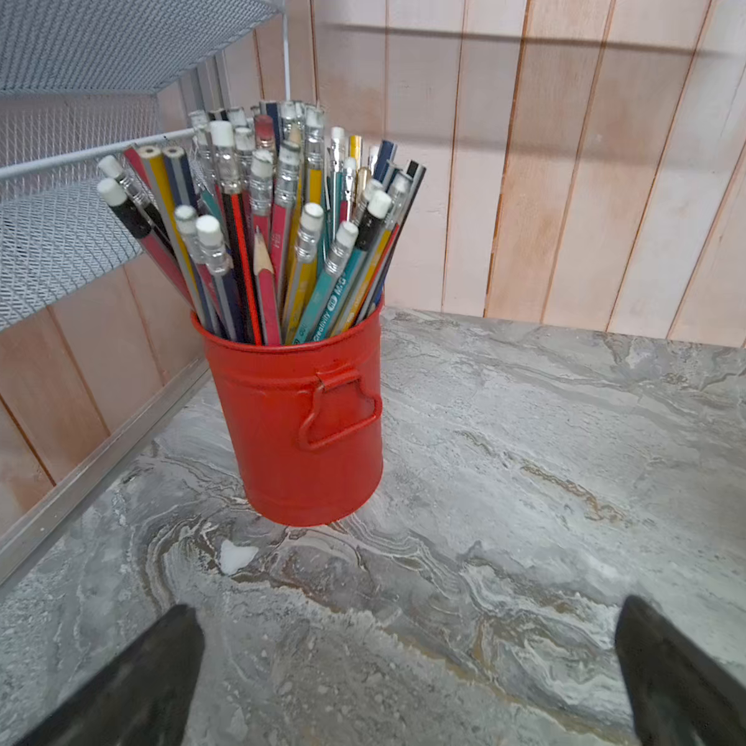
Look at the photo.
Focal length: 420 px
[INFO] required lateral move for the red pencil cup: left
